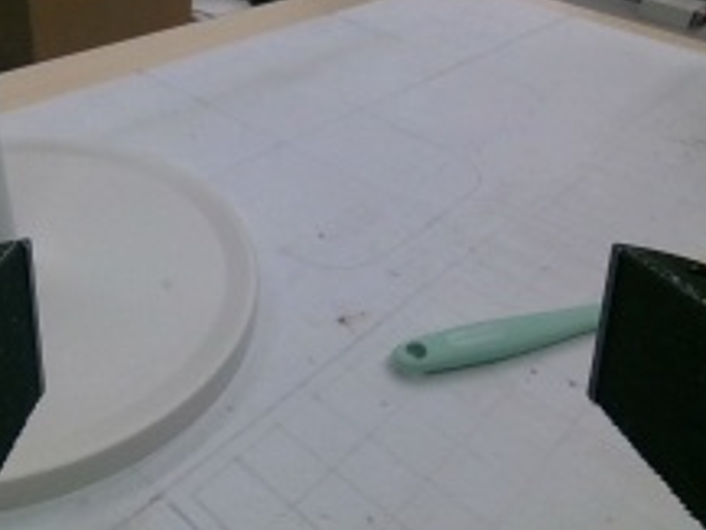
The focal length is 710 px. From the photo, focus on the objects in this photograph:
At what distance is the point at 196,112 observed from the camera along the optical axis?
0.434 m

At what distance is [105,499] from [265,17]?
48.2cm

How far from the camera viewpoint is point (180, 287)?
0.275 meters

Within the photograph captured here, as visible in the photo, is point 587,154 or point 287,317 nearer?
point 287,317

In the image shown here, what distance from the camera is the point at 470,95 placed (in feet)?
1.701

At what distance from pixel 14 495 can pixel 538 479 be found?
16.6 cm

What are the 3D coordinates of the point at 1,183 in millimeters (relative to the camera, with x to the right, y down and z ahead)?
(-130, -30, 244)

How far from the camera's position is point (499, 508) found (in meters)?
0.234

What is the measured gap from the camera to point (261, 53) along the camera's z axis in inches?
20.63

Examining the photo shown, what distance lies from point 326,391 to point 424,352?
42 millimetres

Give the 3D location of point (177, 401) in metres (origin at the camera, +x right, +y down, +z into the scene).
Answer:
(-0.058, 0.045, 0.227)

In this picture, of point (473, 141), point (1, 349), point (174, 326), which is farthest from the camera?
point (473, 141)

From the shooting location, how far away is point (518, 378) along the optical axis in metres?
0.286

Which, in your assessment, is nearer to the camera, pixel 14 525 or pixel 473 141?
pixel 14 525

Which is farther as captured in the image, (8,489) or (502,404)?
(502,404)

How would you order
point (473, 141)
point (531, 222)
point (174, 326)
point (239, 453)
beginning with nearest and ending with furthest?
point (239, 453) < point (174, 326) < point (531, 222) < point (473, 141)

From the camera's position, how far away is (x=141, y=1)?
69.58 inches

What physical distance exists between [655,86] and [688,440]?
0.554 meters

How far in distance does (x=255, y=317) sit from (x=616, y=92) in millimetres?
392

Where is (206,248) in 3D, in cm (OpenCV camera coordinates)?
(-6.3, -0.7, 29.7)

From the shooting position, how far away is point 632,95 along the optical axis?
0.560 meters

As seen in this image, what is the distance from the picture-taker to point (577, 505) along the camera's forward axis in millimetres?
241

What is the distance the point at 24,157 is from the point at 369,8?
42.0 cm
